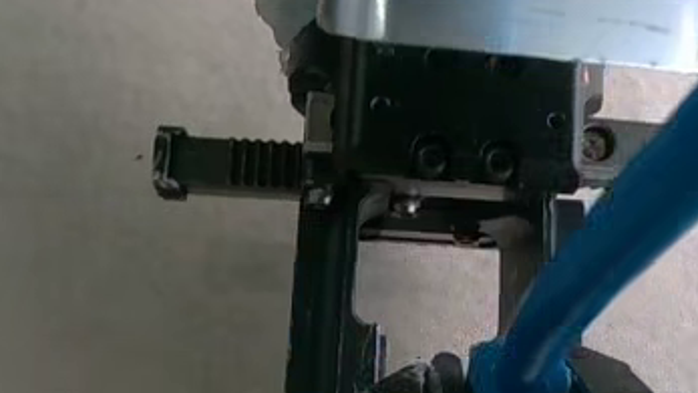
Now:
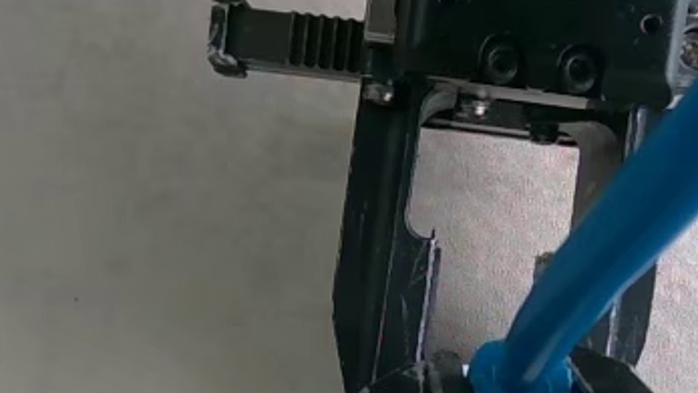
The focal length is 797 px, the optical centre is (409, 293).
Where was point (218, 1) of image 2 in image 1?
[161, 130]
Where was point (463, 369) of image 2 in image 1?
on the gripper
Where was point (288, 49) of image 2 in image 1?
[229, 171]
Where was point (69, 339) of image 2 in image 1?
out of view
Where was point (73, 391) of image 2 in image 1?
out of view
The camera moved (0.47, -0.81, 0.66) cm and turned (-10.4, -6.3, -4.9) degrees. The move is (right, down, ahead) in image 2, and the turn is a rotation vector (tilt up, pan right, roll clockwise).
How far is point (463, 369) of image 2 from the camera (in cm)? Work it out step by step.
Same point in image 1: it moves with the camera, so can't triangulate
Depth ≈ 8.6 cm
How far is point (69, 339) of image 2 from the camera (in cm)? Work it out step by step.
Same point in image 1: out of view, so can't triangulate
Depth ≈ 14.6 cm
